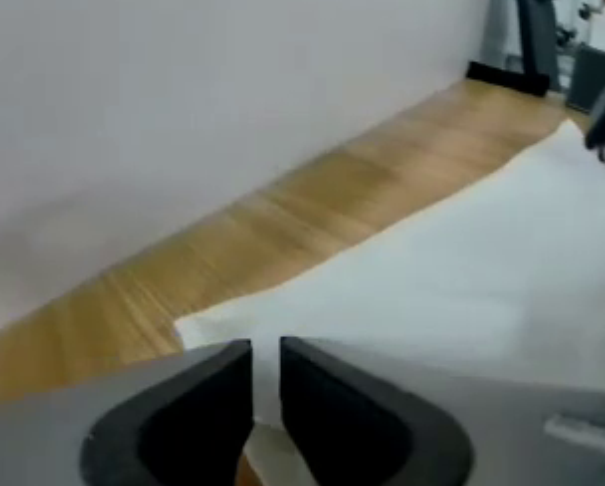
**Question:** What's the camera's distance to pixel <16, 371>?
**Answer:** About 9.9 cm

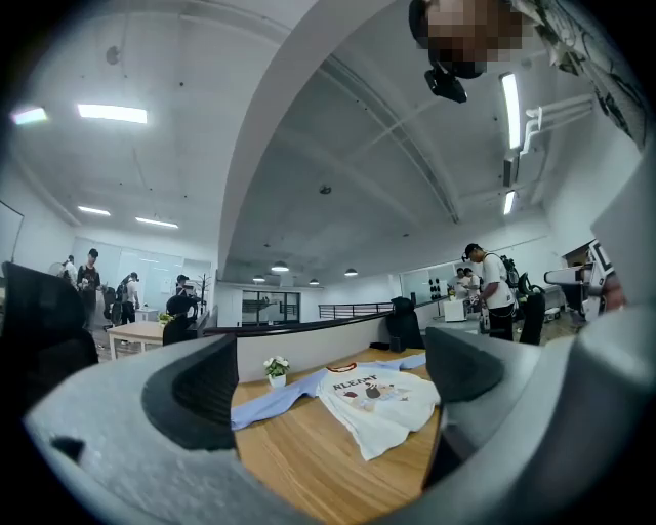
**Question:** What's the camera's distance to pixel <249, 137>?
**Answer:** About 79.0 cm

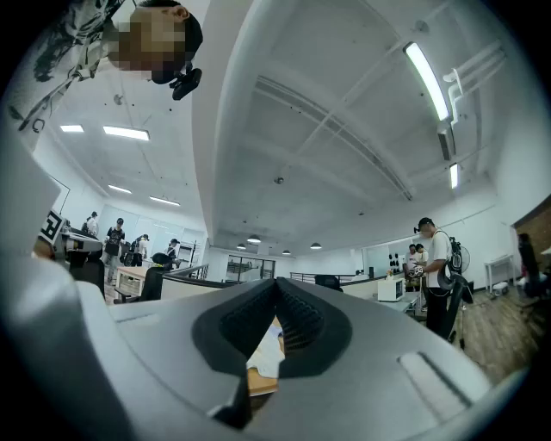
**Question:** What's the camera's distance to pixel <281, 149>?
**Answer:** About 263.4 cm

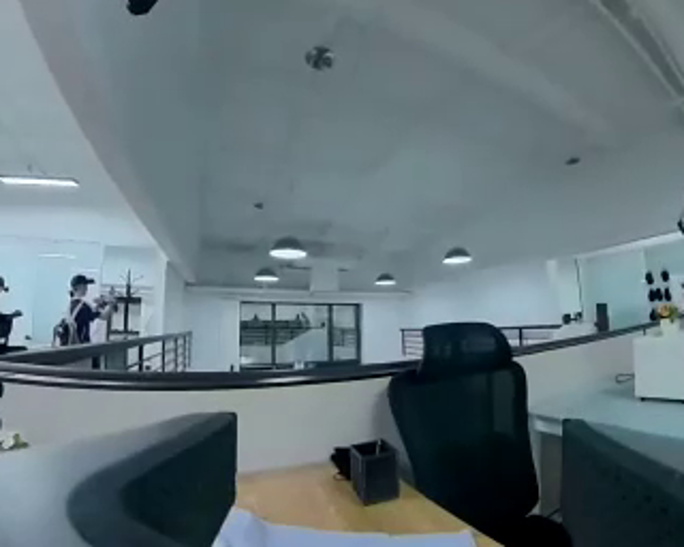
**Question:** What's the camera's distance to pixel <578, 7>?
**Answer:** About 169.6 cm

